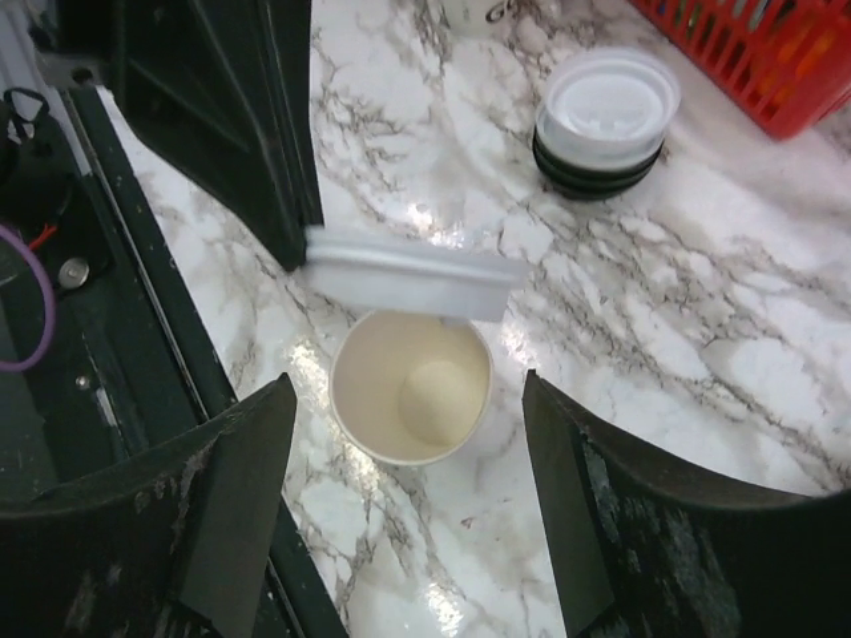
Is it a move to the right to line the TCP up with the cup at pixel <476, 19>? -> Yes
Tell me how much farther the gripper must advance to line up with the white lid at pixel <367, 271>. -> Around 1.2 in forward.
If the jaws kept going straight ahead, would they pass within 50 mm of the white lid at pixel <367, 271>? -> Yes
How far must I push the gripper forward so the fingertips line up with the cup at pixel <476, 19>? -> Estimated 16.7 in.
